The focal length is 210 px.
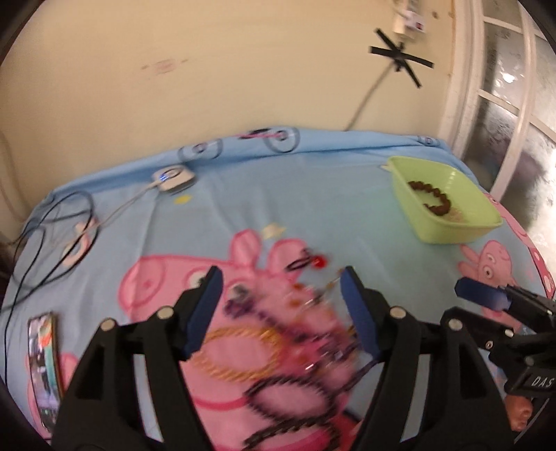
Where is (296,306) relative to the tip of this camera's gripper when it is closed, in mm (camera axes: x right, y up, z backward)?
(15, -42, -50)

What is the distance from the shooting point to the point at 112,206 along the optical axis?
0.288m

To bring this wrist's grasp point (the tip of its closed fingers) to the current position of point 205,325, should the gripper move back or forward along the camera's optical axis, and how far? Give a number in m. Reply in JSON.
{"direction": "back", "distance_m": 0.050}

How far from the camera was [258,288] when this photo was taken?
19.5cm

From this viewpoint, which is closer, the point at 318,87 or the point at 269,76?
the point at 269,76

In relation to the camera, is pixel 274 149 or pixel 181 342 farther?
pixel 274 149

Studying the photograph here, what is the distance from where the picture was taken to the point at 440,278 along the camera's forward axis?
0.190 metres

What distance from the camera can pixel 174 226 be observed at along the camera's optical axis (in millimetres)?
258

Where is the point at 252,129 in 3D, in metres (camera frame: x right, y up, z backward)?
(-0.055, 0.178, -0.393)

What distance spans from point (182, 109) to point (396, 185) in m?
0.388

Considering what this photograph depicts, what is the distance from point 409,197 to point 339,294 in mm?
159

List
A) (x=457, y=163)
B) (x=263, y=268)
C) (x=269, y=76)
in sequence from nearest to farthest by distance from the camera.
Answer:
(x=263, y=268), (x=269, y=76), (x=457, y=163)

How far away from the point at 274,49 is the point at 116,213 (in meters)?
0.395

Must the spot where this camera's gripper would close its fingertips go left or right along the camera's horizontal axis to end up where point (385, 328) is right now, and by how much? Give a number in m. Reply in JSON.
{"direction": "right", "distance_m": 0.041}

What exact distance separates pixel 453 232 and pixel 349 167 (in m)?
0.225

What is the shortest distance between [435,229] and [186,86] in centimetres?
43.9

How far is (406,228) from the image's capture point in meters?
0.254

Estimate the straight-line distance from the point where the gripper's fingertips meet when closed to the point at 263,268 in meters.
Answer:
0.084

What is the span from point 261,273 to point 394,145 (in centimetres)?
45.3

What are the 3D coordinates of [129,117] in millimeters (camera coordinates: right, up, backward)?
(-285, 193, -295)

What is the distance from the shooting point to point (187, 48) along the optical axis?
25.4 centimetres

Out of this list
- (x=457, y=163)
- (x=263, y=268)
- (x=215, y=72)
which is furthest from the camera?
(x=457, y=163)

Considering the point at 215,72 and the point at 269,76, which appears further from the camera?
the point at 269,76

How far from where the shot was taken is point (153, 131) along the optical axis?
1.091 feet

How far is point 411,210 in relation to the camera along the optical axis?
244mm

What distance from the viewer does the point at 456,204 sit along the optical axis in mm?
287

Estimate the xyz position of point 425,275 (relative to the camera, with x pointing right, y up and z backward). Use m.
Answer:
(0.164, -0.063, -0.196)
